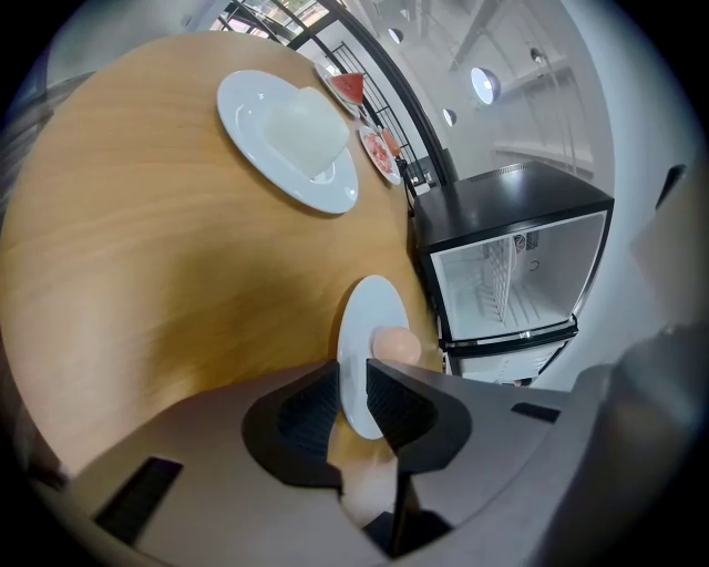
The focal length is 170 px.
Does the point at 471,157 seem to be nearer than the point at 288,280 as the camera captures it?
No

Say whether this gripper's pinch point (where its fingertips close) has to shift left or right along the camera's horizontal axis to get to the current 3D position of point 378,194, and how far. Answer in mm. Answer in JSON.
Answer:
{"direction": "right", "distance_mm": 38}

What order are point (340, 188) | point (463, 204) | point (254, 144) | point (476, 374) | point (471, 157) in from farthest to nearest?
point (471, 157) → point (476, 374) → point (463, 204) → point (340, 188) → point (254, 144)

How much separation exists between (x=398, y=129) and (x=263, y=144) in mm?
6082

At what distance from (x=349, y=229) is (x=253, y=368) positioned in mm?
138

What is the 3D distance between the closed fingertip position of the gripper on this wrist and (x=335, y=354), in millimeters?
23

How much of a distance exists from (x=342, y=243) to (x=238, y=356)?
11.5 centimetres

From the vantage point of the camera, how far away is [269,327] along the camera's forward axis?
76mm

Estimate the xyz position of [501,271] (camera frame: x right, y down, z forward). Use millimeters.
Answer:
(410, -22, 370)

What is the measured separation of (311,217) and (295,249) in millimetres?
33

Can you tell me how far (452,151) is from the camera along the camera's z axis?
12.034 feet

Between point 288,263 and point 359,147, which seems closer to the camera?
point 288,263

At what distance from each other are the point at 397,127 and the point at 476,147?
2.38m

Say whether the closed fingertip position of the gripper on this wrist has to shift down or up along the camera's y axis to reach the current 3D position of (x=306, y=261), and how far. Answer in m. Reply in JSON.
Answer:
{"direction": "up", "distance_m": 0.065}

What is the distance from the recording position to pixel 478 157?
310.8 centimetres

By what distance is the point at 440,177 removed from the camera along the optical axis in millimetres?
755

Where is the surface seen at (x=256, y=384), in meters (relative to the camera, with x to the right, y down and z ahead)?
(-0.044, 0.048, 0.064)

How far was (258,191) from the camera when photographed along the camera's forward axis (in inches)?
3.25

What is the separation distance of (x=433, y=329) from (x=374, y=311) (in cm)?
41.1

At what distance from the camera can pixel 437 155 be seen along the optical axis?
68.2 cm

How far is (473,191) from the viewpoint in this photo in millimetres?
356

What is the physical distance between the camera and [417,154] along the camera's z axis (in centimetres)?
434.1

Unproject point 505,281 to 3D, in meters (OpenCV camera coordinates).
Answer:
(0.400, 0.005, 0.346)

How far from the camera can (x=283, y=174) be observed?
89 mm

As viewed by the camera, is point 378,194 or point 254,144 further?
point 378,194

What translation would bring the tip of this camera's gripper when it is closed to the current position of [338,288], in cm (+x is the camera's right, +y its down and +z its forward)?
(-1.8, -4.7, 1.9)

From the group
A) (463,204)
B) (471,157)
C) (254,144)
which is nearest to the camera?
(254,144)
